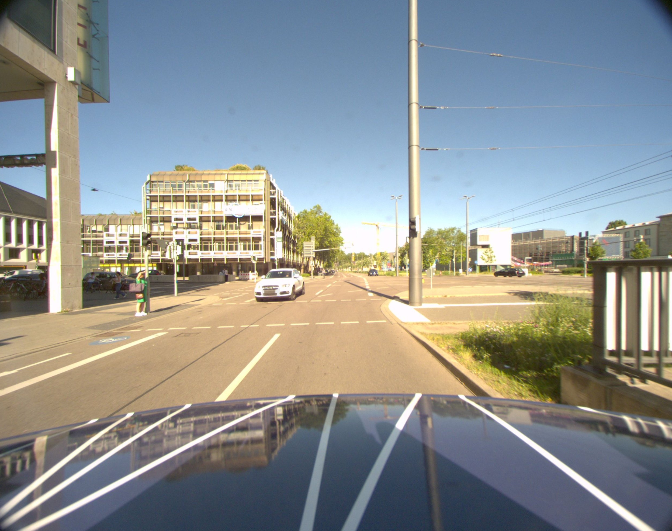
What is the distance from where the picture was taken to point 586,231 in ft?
136

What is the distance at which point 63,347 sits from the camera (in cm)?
595

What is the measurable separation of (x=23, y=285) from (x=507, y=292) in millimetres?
28171

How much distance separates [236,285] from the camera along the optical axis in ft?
83.8

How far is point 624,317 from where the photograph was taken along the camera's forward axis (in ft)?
6.86

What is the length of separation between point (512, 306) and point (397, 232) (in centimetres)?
3659

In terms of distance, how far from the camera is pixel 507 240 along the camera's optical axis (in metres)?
71.5

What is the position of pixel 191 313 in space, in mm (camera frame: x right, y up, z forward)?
(-6169, -2039, 10441)

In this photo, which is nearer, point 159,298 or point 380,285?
point 159,298

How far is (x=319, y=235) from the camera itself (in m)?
55.0

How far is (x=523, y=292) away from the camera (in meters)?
12.2

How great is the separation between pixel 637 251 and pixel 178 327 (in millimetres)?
68234

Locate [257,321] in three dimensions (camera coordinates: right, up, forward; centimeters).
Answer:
(-259, -186, 805)

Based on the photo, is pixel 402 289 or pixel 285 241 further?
pixel 285 241

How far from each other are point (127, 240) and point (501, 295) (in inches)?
2474

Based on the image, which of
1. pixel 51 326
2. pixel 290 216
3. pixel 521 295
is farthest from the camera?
pixel 290 216

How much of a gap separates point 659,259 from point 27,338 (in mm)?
132673

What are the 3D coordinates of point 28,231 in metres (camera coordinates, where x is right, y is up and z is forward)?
(-64.08, 6.96, 51.33)

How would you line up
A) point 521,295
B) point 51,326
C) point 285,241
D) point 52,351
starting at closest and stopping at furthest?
point 52,351 → point 51,326 → point 521,295 → point 285,241

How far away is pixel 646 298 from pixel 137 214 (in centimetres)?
7205

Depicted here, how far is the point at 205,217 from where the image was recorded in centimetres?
4817

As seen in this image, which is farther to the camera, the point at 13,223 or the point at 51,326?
the point at 13,223

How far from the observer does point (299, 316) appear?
8636 mm
